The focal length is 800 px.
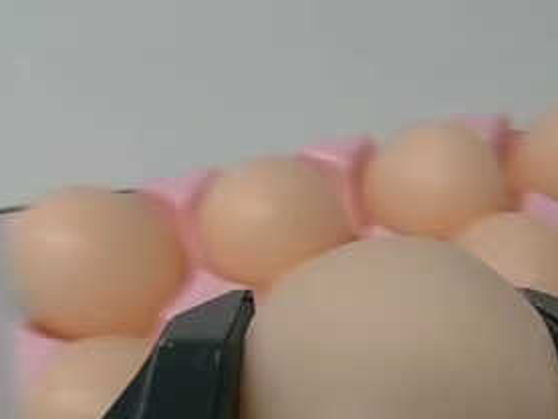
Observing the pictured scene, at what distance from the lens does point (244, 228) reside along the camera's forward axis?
0.200 meters

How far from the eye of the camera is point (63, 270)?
7.54 inches

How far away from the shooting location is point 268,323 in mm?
84

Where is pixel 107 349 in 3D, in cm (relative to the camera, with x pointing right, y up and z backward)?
(-3.7, -3.1, -17.2)

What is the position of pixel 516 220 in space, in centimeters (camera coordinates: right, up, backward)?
(5.9, -0.3, -19.5)

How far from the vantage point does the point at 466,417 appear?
0.234 ft

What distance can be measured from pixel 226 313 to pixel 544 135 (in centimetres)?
16.9

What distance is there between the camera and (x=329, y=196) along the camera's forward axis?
212mm

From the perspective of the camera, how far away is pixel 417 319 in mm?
78

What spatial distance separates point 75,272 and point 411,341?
13.1cm

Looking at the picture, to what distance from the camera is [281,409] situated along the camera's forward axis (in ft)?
0.244

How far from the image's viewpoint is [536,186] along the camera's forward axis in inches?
8.91

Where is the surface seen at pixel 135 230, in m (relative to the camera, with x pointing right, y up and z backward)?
(-0.036, -0.006, -0.200)

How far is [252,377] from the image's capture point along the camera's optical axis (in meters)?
0.078
